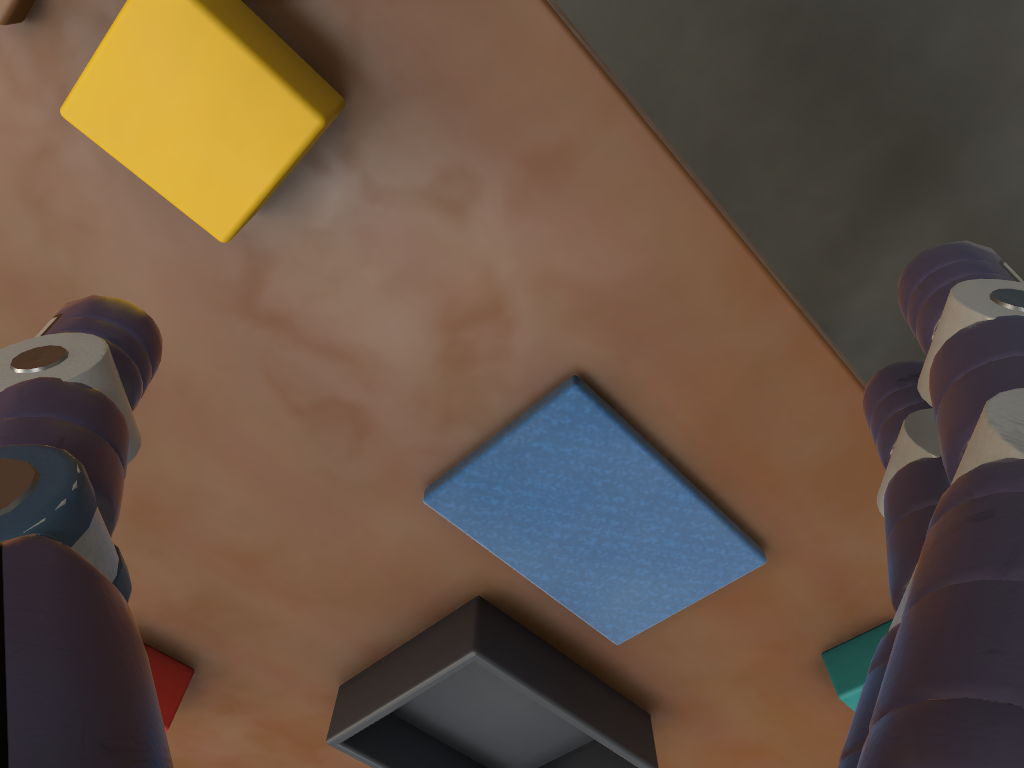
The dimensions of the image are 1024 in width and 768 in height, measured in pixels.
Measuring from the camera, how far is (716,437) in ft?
0.852

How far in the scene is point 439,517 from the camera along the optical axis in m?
0.284

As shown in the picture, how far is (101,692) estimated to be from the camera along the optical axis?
2.35 inches

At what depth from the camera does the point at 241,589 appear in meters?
0.310

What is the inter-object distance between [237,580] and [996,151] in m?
1.087

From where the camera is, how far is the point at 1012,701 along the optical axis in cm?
4.5

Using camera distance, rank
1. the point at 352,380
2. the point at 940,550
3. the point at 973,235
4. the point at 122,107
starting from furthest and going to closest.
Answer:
the point at 973,235 → the point at 352,380 → the point at 122,107 → the point at 940,550

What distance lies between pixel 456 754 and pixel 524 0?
0.352m

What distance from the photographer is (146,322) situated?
4.96 inches

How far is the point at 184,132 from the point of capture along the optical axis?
7.00 inches

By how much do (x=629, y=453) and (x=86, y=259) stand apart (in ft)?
0.638

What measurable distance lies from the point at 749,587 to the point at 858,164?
0.851 metres

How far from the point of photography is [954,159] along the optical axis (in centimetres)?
95.4

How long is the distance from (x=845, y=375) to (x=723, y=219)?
76 millimetres

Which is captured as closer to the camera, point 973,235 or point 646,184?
point 646,184

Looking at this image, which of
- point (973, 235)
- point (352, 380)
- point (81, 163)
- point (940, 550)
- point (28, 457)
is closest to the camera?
point (940, 550)

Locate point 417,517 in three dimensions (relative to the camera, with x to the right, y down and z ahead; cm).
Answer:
(-3.9, 5.5, 28.4)

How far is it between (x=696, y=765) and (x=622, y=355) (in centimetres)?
26.7

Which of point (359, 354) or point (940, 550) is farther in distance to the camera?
point (359, 354)

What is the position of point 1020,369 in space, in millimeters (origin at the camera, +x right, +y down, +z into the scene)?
(58, -2, 80)

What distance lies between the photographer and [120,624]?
6.9 centimetres

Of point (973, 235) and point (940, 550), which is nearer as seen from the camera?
point (940, 550)

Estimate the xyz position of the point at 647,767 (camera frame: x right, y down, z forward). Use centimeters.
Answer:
(6.4, 18.1, 32.8)
